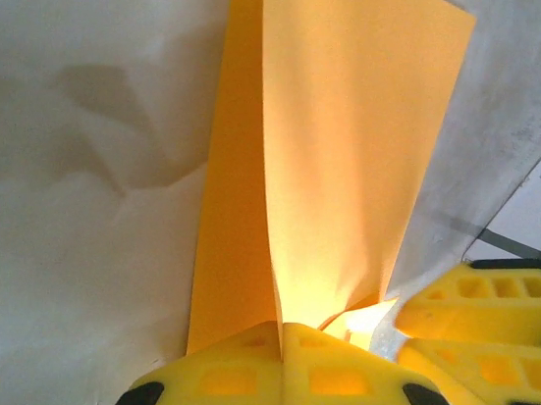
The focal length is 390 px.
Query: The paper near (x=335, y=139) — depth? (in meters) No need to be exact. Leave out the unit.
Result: 0.10
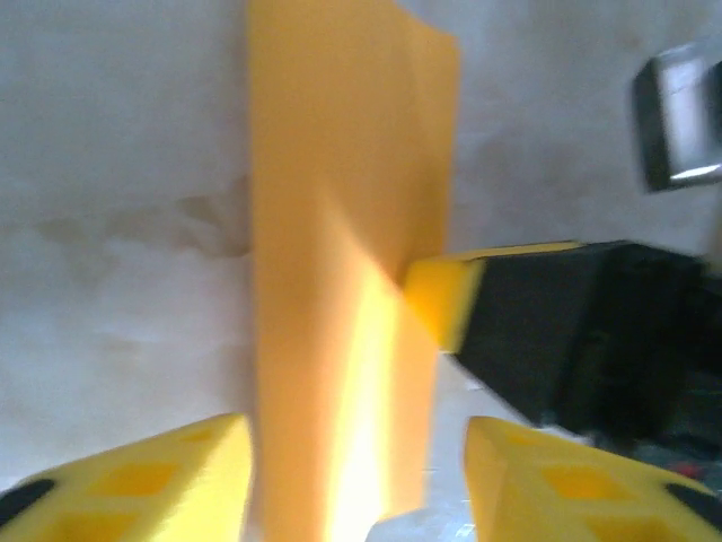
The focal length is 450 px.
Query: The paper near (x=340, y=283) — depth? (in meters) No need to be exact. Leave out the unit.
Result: 0.16
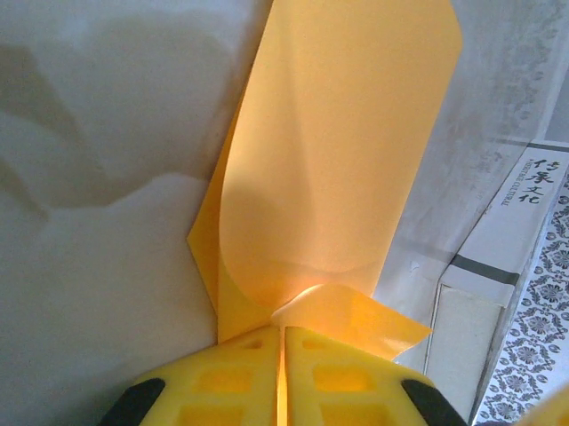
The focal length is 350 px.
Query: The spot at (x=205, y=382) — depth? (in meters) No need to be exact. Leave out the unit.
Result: 0.07
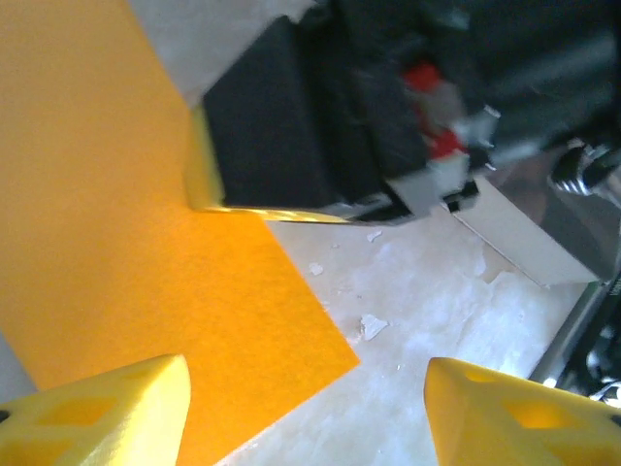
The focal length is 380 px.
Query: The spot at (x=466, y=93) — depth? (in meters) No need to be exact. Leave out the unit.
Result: 0.07
